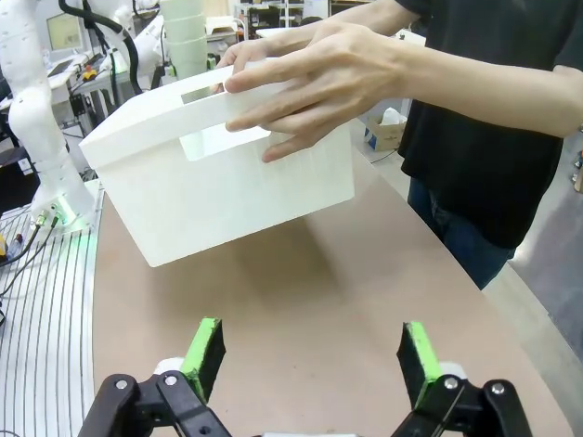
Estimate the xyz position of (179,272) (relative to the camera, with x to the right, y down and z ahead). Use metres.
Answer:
(-0.183, 0.087, 0.516)

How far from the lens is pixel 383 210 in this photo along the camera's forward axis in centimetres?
62.2

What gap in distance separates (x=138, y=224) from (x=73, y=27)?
11.464 ft

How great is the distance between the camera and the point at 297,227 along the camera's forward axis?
0.590 metres

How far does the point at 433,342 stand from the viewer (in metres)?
0.413

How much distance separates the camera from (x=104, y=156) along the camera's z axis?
261 mm

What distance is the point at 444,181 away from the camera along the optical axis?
0.623m

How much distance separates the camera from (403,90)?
28.1cm

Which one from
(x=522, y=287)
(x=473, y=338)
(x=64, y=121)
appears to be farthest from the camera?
(x=64, y=121)

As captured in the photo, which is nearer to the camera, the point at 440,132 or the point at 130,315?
the point at 130,315

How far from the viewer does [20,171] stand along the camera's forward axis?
1905 mm

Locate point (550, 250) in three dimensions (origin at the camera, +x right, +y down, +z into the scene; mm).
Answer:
(1725, 194, 1727)

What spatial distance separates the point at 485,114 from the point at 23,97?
89.8 cm

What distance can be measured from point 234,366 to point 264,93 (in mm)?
331

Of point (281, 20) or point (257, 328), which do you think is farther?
point (281, 20)

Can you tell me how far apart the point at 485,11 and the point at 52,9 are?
397.3 cm

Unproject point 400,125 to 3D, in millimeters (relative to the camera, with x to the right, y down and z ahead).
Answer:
(841, -721, 2403)

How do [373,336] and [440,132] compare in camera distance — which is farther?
[440,132]

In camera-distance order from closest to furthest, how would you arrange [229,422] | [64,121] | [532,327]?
[229,422]
[532,327]
[64,121]

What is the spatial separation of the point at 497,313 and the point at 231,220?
42.3 cm

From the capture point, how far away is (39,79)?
59.4cm

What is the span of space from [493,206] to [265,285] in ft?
1.471

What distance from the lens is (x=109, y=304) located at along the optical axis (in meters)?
0.465
